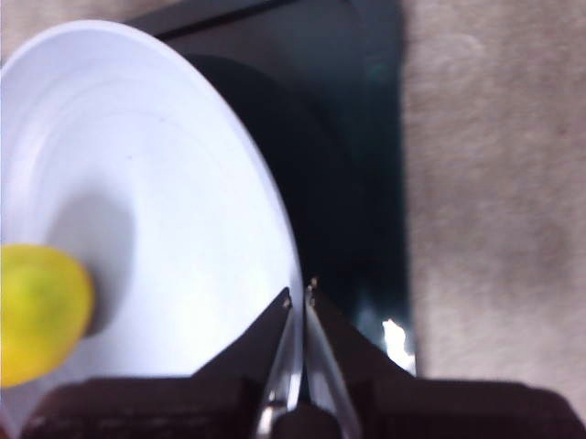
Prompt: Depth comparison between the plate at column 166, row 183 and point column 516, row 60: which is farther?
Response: The plate at column 166, row 183, by depth.

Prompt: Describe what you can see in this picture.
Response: My gripper is at the rim of a white plate holding a rounded yellow object, with a dark tray-like item beneath it on a mottled grey-brown surface.

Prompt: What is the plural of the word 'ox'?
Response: Oxen.

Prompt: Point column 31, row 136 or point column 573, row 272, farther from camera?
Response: Point column 31, row 136 is the more distant one.

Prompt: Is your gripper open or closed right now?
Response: My gripper looks closed, with its fingertips together at the plate's rim.

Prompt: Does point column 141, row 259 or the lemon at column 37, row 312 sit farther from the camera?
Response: Point column 141, row 259 is more distant.

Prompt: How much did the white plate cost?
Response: I can't tell that from a photo.

